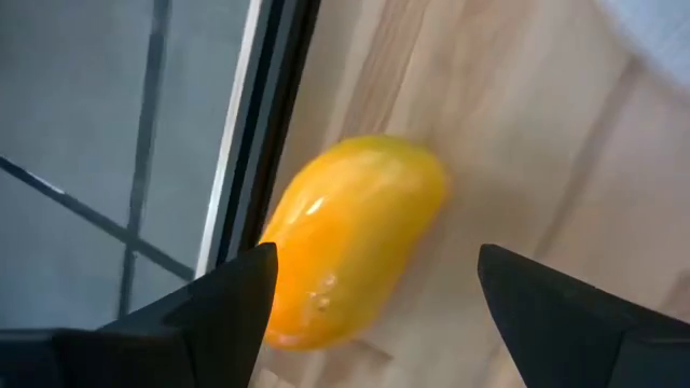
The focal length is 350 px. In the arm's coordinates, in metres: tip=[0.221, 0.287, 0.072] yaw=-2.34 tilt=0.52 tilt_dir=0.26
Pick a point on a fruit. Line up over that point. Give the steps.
Fruit: pixel (362, 198)
Spot straight below the gripper: (409, 238)
Offset right in the picture ≈ -0.013 m
Offset up in the picture ≈ 0.016 m
Picture right, in the arm's axes = (cos(yaw), sin(yaw)) = (cos(-2.34), sin(-2.34)) = (-0.696, -0.718)
Picture up, in the arm's axes = (-sin(yaw), cos(yaw)) = (0.718, -0.696)
Move = offset right · picture right + offset up · picture up = -0.013 · (-0.696, -0.718) + 0.016 · (0.718, -0.696) = (0.021, -0.002) m
New position = tip + move = (0.221, 0.287) + (0.021, -0.002) = (0.242, 0.285) m
Length of the move = √(0.021² + (-0.002)²) = 0.021 m
Lined up before moving (within 0.02 m)? 0.021 ≥ 0.02, so no
